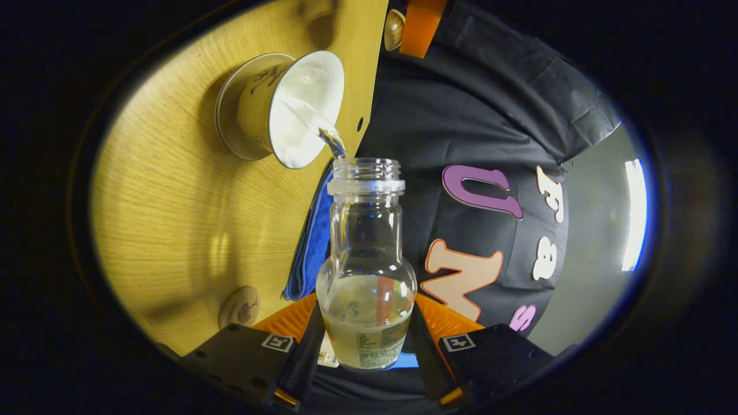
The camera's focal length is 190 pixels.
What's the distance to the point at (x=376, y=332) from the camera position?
0.088 metres from the camera.

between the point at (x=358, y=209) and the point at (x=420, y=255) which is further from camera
The point at (x=420, y=255) lies farther out.

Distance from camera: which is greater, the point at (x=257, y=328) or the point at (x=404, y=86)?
It's the point at (x=404, y=86).

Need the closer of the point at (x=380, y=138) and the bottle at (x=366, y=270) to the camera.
The bottle at (x=366, y=270) is nearer the lens.

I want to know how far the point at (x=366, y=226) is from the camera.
Somewhere near 0.093 metres.

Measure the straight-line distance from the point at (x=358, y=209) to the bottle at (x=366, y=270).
Just about 0.037 metres.

